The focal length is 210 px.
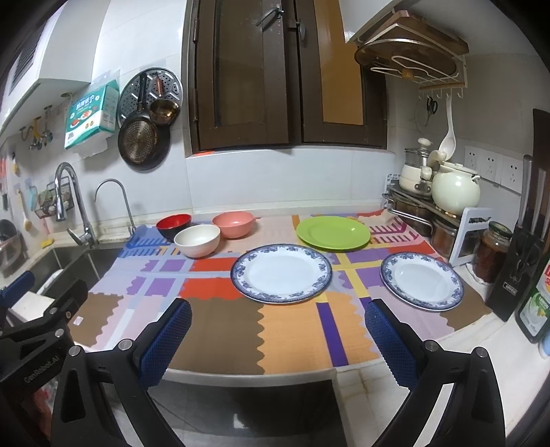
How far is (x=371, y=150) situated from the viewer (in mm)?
689

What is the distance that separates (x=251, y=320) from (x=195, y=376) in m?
0.14

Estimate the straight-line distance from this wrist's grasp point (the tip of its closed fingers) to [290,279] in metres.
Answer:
0.32

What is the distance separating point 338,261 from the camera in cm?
50.0

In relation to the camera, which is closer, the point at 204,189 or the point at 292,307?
the point at 292,307

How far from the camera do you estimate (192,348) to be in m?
0.28

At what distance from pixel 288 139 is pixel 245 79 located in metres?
0.28

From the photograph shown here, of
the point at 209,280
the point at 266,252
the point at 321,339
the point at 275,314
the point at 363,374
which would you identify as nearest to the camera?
the point at 363,374

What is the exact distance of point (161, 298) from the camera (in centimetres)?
38.6

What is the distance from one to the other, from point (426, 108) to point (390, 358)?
31.32 inches

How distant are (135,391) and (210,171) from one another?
71.1 centimetres

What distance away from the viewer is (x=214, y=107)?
2.019 ft

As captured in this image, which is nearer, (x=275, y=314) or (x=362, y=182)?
(x=275, y=314)

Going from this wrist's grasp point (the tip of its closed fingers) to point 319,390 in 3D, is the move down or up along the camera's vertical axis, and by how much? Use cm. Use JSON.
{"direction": "down", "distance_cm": 17.5}

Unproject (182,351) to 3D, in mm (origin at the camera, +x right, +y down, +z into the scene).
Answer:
(-153, 182, 275)

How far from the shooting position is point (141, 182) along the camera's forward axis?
0.66m

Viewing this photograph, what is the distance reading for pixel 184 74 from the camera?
1.711ft

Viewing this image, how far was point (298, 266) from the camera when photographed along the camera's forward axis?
0.49 meters

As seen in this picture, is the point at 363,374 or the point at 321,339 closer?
the point at 363,374

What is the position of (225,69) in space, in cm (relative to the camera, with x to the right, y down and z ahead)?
(-18.6, -58.8, 55.8)

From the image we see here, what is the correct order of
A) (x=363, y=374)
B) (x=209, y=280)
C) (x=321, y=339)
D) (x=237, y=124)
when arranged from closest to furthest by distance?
1. (x=363, y=374)
2. (x=321, y=339)
3. (x=209, y=280)
4. (x=237, y=124)

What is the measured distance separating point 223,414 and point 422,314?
37.5 centimetres

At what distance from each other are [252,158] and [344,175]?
12.92 inches

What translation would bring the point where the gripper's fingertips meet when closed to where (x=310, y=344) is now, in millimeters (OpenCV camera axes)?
(48, 129, 164)

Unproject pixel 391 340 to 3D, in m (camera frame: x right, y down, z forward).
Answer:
(0.050, 0.046, 0.076)

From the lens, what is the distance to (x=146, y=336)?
68 mm

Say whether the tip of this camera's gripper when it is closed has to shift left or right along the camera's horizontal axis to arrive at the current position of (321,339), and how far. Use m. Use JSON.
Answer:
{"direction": "right", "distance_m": 0.066}
